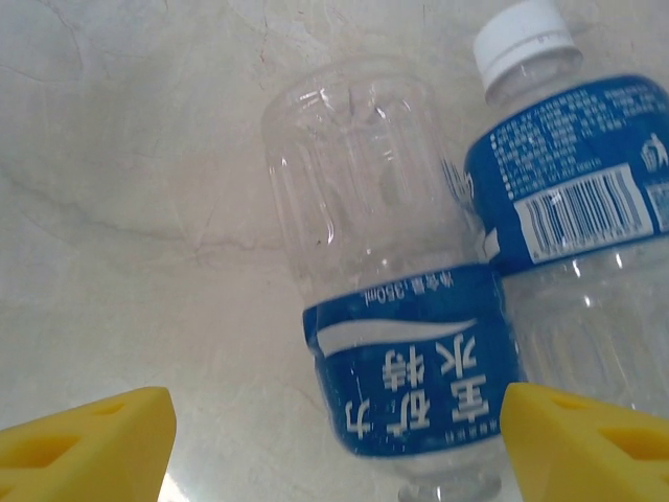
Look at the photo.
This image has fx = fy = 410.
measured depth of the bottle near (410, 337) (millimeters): 109
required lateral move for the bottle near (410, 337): right
